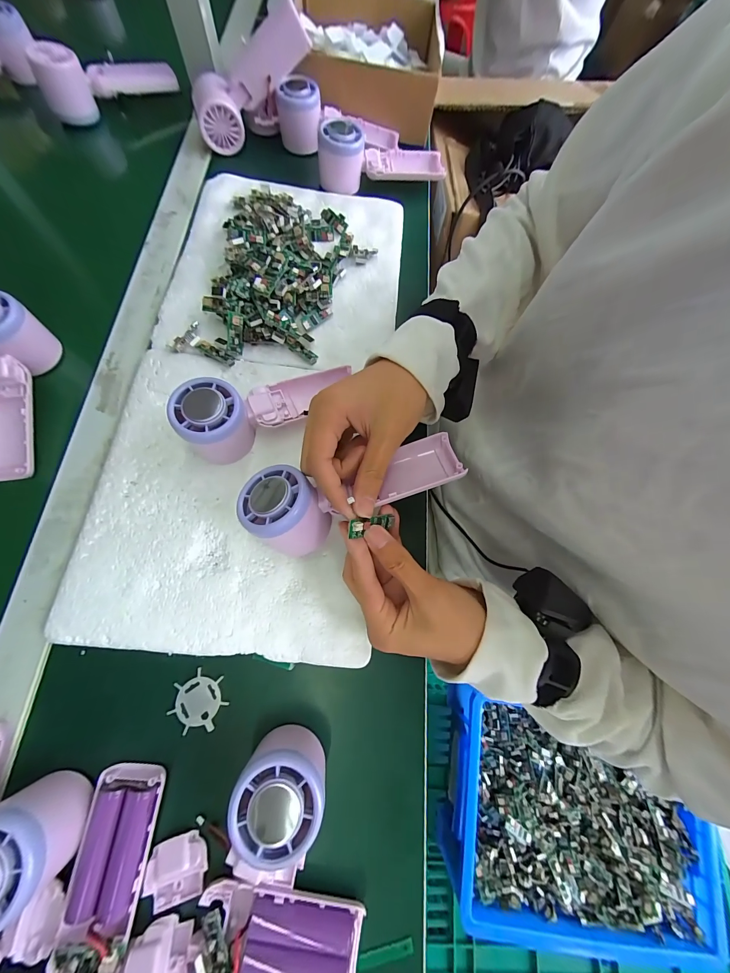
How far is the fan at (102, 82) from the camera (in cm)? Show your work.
Edge pixels: (26, 57), (179, 86)
Real span: about 20.3 cm
Span in the image = sqrt((179 - 26)^2 + (86 - 57)^2) = 156 px
Focal length: about 330 px
Distance from the camera = focal length * real span / span in the image = 330 * 20.3 / 156 = 42.9 cm
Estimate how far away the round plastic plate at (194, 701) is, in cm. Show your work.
Edge pixels: (198, 667), (198, 727)
Real span: about 4.6 cm
Span in the image = 727 - 667 = 60 px
Distance from the camera = focal length * real span / span in the image = 330 * 4.6 / 60 = 25.3 cm
